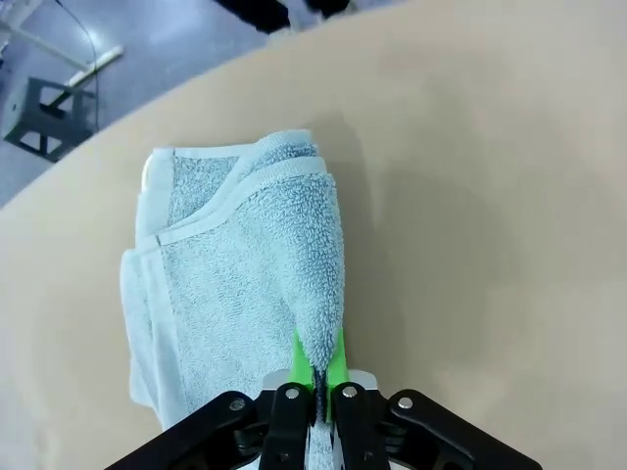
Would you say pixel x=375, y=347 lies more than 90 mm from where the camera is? Yes.
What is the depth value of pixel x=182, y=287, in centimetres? Approximately 18.8 cm.
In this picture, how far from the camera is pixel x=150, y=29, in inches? Pixel x=150, y=29 sits about 54.4 in away.
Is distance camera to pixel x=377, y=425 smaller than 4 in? Yes.
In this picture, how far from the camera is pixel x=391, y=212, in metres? Pixel x=391, y=212 sits about 0.187 m away.
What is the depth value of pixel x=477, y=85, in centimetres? It's 17.3 cm away.
